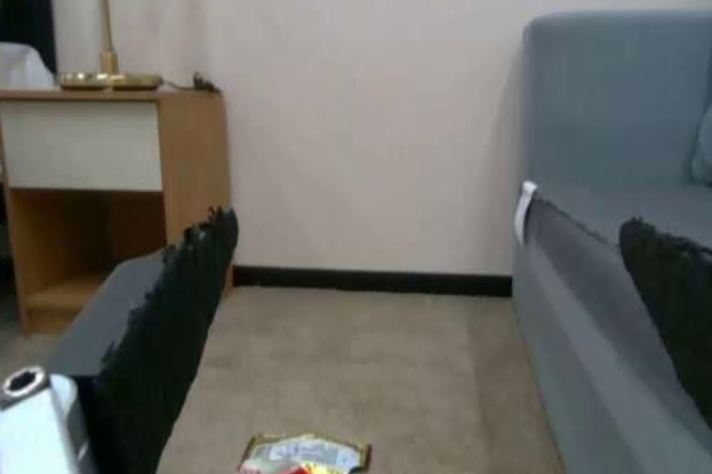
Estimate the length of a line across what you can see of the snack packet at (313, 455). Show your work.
Real size ≈ 20.2 cm
Endpoints: (250, 442), (366, 467)
Size in pixels = √((366 − 250)² + (467 − 442)²) = 119 px
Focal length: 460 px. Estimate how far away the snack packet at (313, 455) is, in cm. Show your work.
Distance from the camera = focal length × real size ÷ size in pixels = 460 × 20.2 ÷ 119 = 78.1 cm
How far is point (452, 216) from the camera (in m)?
1.321
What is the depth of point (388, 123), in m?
1.295
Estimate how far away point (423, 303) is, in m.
1.301
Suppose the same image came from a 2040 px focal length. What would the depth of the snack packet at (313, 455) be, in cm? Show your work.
Distance from the camera = focal length × real size ÷ size in pixels = 2040 × 20.2 ÷ 119 = 346.3 cm
